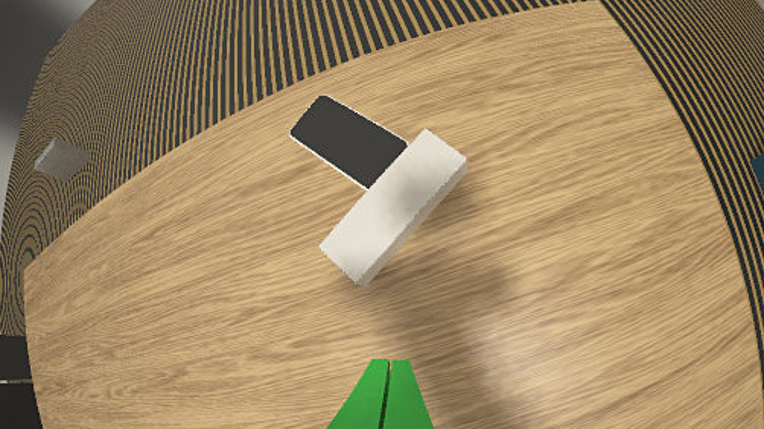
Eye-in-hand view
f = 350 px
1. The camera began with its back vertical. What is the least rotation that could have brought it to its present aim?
~70 deg
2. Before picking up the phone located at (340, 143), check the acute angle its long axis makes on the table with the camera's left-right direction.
~38 deg
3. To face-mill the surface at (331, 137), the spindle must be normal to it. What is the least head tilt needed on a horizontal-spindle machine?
~90 deg
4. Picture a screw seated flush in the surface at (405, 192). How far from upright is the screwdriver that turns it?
~0 deg
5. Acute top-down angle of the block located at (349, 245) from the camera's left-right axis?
~47 deg
